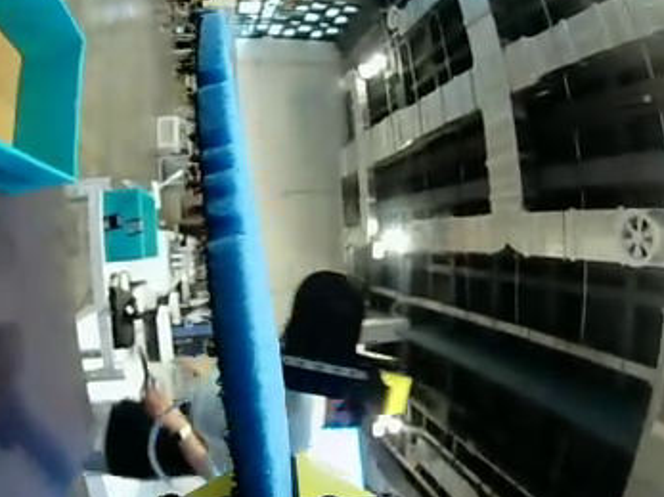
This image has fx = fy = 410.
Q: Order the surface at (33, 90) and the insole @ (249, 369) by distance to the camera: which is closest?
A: the insole @ (249, 369)
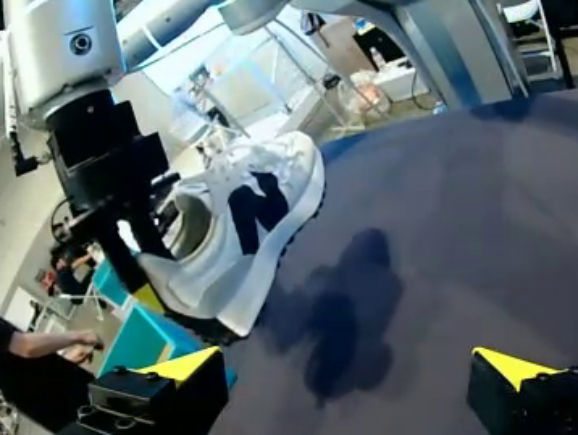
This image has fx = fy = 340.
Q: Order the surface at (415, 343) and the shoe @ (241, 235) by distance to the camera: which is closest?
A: the shoe @ (241, 235)
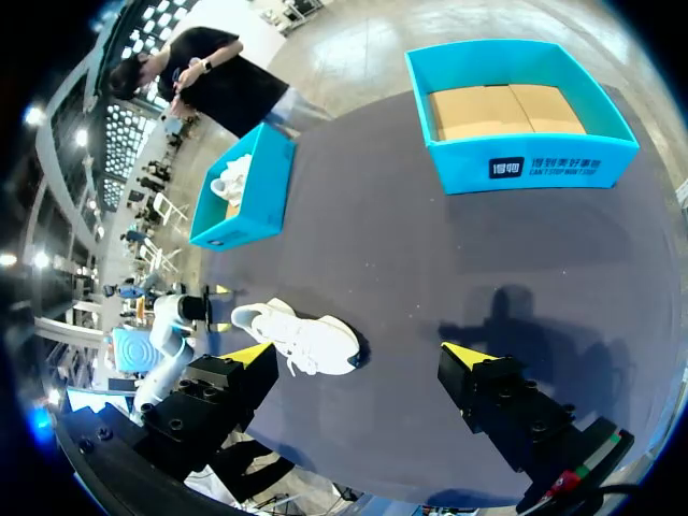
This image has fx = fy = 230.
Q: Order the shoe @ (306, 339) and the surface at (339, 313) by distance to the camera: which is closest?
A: the shoe @ (306, 339)
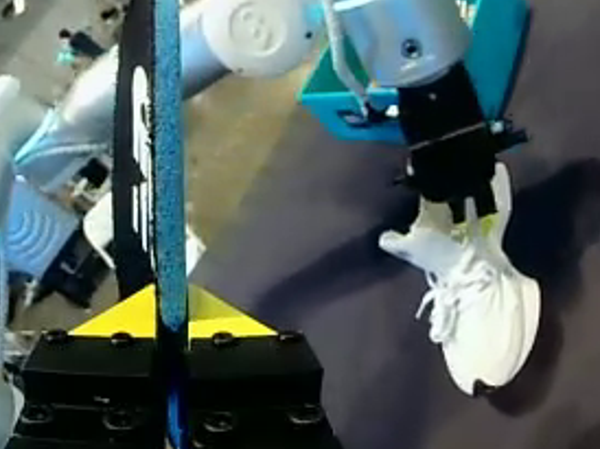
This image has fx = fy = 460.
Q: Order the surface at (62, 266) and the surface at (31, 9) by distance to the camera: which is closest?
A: the surface at (62, 266)
